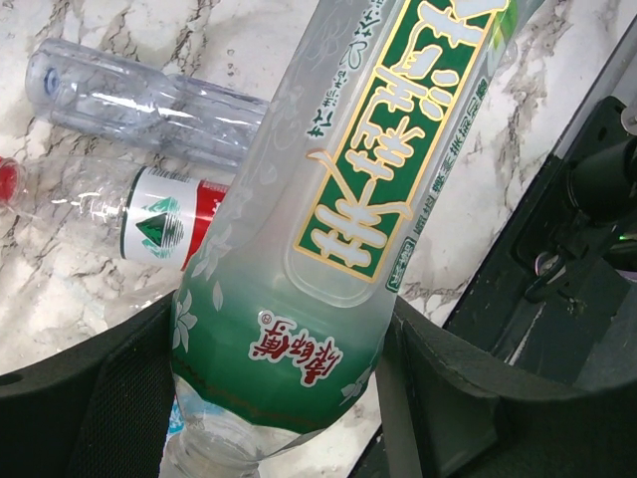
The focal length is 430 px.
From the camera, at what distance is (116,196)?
25.7cm

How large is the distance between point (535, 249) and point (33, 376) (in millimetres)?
391

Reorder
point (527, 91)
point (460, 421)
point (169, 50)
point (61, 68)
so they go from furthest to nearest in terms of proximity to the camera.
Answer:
point (527, 91)
point (169, 50)
point (61, 68)
point (460, 421)

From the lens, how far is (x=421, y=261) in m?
0.360

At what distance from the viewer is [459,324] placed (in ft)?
1.178

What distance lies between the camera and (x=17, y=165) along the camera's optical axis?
0.269 metres

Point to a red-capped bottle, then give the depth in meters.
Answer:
[103,209], 0.264 meters

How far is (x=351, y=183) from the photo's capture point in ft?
0.339

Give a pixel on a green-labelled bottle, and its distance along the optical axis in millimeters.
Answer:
[341, 190], 103 millimeters

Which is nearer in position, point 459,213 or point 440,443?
point 440,443

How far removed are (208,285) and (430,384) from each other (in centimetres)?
5.5

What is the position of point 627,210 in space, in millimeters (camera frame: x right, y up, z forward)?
(248, 23, 355)

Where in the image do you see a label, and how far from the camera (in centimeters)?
(156,221), 25.4 centimeters

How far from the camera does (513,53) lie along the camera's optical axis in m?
0.418

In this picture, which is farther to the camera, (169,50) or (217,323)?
(169,50)

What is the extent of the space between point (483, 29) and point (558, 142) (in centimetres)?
36.3

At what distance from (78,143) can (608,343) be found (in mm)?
469

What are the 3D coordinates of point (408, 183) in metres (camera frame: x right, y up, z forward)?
(0.022, 0.013, 0.105)

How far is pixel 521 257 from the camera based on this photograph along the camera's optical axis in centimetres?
37.7

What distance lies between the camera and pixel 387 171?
104 mm
